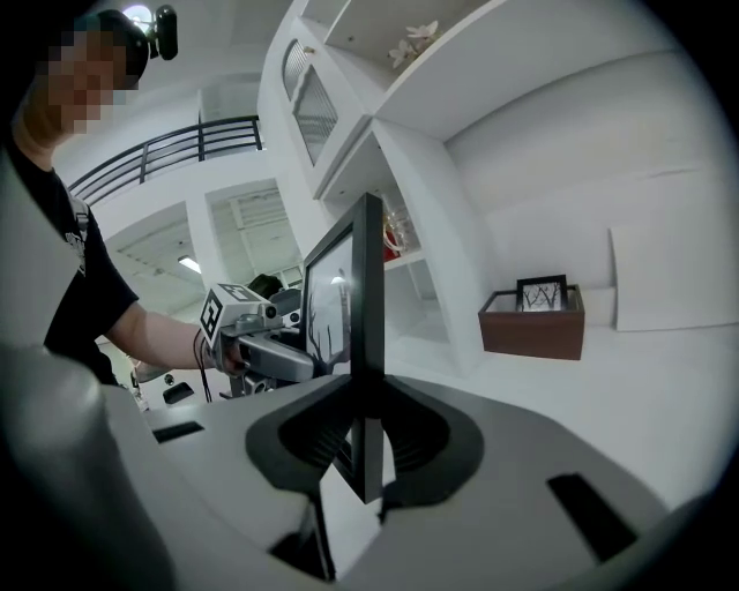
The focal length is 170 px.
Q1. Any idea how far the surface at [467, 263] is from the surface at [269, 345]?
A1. 35.8 centimetres.

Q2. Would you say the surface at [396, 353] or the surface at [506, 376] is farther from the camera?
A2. The surface at [396, 353].

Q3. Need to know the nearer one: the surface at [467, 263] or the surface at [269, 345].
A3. The surface at [269, 345].

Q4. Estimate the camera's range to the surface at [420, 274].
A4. 59.9 centimetres.

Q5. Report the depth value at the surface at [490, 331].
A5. 31.8 centimetres.

